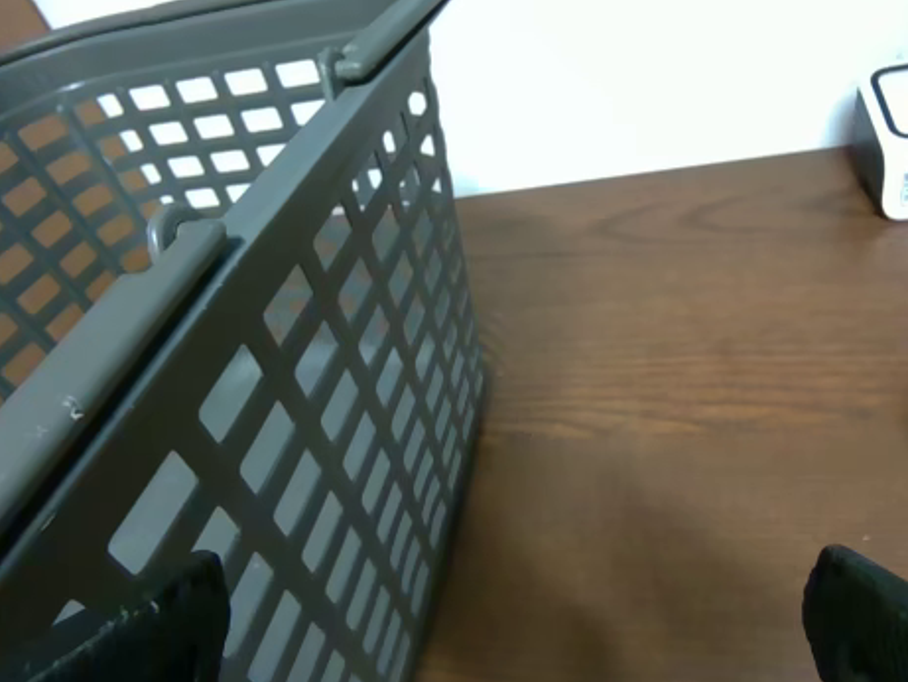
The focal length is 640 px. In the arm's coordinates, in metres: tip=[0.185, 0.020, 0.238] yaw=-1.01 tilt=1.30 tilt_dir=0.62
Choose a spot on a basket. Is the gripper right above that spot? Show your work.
Basket: at (119, 410)
Going straight down, the gripper lands: below the image
Error right in the image ≈ -0.066 m
Error up in the image ≈ 0.027 m
Image right, in the arm's axes = (cos(yaw), sin(yaw)) = (cos(-1.01), sin(-1.01)) = (0.532, -0.847)
Image up, in the arm's axes = (-sin(yaw), cos(yaw)) = (0.847, 0.532)
Move = error right × image right + error up × image up = -0.066 × (0.532, -0.847) + 0.027 × (0.847, 0.532) = (-0.012, 0.070) m
Target = tip + move = (0.185, 0.020) + (-0.012, 0.070) = (0.173, 0.090) m
Distance to move = √((-0.012)² + 0.070²) = 0.071 m
Lined up (within 0.02 m)? 0.071 ≥ 0.02, so no
